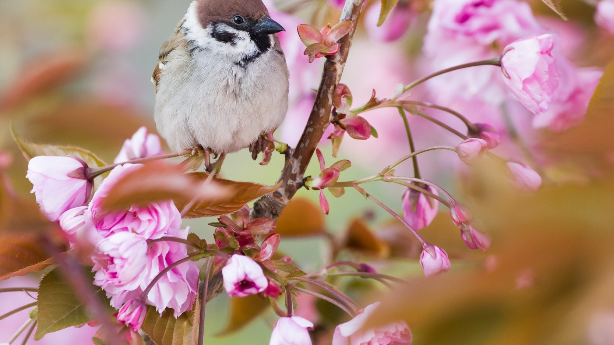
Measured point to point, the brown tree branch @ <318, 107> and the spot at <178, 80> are 0.164 meters apart.
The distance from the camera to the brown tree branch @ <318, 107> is 0.339 meters.
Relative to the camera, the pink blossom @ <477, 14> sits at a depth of 0.395 meters.
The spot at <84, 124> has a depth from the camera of 0.439 meters.
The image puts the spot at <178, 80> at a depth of 0.475 meters.
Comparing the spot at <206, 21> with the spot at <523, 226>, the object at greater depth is the spot at <206, 21>.
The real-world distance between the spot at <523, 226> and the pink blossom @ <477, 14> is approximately 0.217 meters.
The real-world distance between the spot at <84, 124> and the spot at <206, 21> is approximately 0.124 meters.
